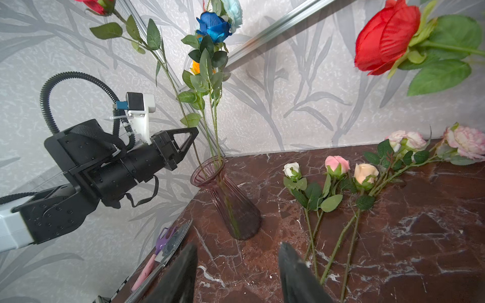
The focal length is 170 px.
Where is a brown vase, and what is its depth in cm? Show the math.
Position in the image: (240, 212)
Edge pixels: (202, 163), (255, 233)
Apparent size = sqrt((255 - 202)**2 + (233 - 163)**2) = 88 px
Real size ~ 22.6 cm
Distance from the camera = focal length * real size / apparent size = 170 * 22.6 / 88 = 43.7 cm
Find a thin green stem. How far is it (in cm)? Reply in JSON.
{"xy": [427, 43], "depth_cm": 19.3}
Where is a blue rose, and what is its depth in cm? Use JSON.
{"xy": [214, 27], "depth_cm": 33.2}
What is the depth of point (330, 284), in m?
0.31
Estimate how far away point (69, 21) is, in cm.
58.7
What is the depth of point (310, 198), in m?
0.46
